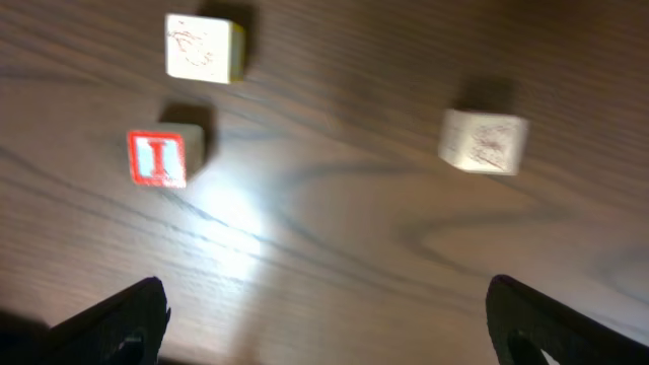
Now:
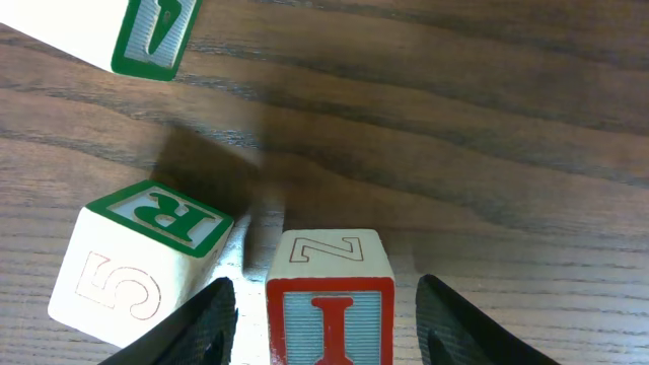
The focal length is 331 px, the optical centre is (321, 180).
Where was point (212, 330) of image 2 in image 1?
on the gripper
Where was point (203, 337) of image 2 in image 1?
on the gripper
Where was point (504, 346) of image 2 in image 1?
on the gripper
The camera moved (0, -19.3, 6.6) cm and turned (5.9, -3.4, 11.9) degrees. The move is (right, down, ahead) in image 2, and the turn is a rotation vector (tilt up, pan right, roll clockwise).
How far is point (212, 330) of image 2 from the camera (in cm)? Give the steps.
Match in image 1: it moves with the camera, so can't triangulate
Estimated depth ≈ 8.0 cm
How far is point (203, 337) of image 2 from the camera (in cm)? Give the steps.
Match in image 1: it moves with the camera, so can't triangulate
Estimated depth ≈ 7.5 cm
